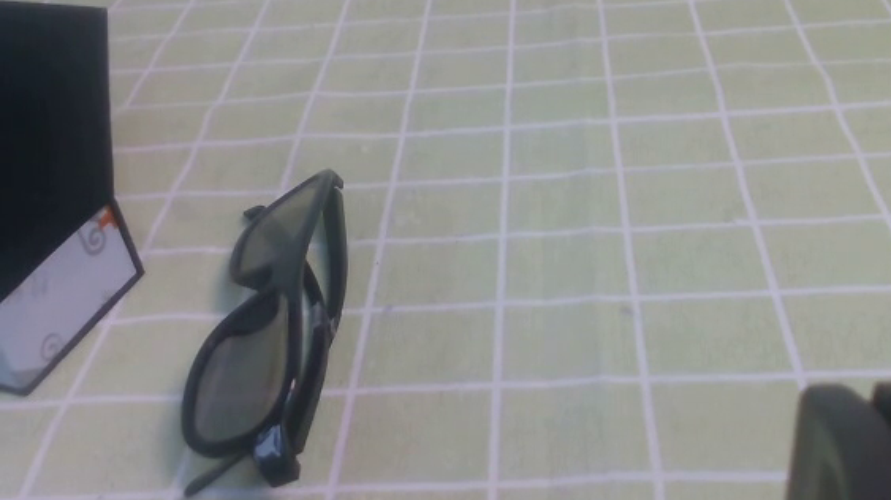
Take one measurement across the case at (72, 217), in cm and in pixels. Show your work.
Actual span ≈ 12.4 cm
Edges: (72, 7), (72, 348)
Span in the image = 348 - 7 = 341 px
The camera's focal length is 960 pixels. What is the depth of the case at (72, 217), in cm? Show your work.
Depth = focal length · actual span / span in the image = 960 · 12.4 / 341 = 34.9 cm
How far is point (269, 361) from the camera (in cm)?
34.0
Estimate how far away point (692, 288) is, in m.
0.362
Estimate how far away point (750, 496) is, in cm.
29.0
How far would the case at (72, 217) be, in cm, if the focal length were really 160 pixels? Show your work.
Depth = focal length · actual span / span in the image = 160 · 12.4 / 341 = 5.8 cm
